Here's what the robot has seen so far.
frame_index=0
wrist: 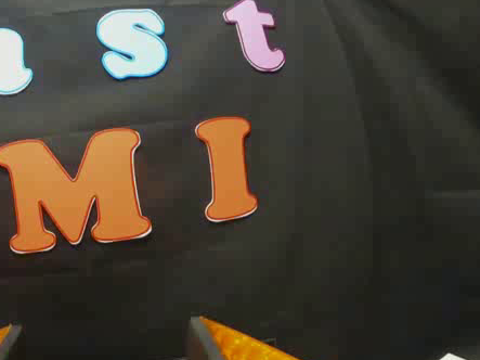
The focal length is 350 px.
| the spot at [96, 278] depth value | 33.5 inches |
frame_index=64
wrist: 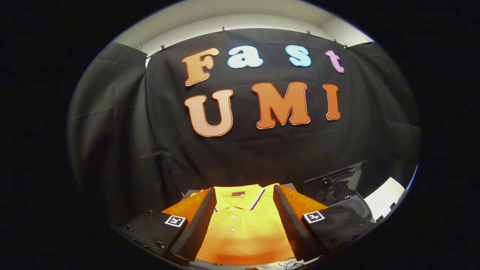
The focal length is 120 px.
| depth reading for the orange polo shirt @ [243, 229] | 8.9 inches |
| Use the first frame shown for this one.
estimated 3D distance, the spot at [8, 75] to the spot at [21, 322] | 31.4 inches |
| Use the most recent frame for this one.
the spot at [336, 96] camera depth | 27.4 inches |
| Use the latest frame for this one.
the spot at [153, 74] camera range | 25.0 inches |
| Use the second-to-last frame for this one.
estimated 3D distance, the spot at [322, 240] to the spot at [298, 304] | 9.9 inches |
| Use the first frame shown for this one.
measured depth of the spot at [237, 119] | 40.7 inches |
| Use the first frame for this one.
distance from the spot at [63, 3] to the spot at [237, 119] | 25.9 inches |
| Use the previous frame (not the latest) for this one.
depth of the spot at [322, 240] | 46.0 inches |
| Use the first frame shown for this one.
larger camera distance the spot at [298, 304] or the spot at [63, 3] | the spot at [298, 304] |
